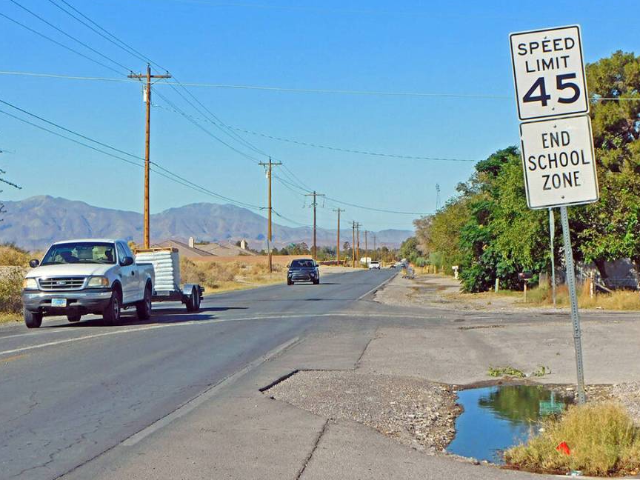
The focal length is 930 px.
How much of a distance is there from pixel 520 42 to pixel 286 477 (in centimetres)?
470

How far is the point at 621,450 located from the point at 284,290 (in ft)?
148

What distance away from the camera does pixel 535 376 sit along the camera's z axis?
13904 mm

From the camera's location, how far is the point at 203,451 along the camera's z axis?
8.32 meters

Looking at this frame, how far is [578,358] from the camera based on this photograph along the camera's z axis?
9.07 meters

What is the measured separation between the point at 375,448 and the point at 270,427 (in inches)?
55.6

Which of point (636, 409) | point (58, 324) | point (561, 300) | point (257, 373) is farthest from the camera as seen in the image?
point (561, 300)

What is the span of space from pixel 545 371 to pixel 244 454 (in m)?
7.33

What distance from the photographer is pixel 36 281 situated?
71.9 ft

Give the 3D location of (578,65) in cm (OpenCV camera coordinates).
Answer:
(249, -168, 897)

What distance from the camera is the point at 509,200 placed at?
125 feet

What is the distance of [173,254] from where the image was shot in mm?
29301

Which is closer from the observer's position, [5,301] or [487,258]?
[5,301]

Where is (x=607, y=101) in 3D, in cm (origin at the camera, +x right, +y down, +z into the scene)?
(1903, -916, 6185)

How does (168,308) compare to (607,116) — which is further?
(607,116)

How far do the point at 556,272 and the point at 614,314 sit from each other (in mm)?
13308

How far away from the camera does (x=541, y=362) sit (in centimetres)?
1558

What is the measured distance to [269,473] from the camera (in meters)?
7.54

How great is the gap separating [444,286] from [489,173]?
10.5 metres

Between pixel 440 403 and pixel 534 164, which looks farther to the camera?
pixel 440 403

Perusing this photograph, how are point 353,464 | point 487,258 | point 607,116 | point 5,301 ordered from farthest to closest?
point 607,116
point 487,258
point 5,301
point 353,464

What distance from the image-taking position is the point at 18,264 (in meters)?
53.5

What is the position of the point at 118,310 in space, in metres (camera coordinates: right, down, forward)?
(-5.01, 1.76, 23.16)
